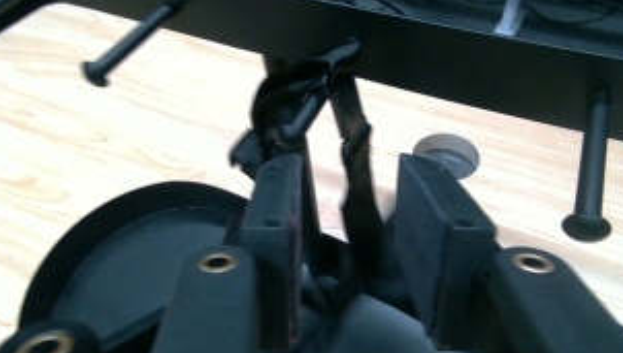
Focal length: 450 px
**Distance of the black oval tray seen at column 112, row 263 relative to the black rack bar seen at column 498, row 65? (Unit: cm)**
27.9 centimeters.

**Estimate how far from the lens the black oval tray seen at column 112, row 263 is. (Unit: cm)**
30.5 centimeters.

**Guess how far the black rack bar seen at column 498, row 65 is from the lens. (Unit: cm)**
11.5 centimeters.

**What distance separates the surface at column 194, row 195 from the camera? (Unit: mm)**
318 millimeters.

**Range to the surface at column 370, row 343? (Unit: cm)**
25.2 centimeters.

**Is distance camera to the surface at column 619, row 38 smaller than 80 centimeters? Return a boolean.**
False

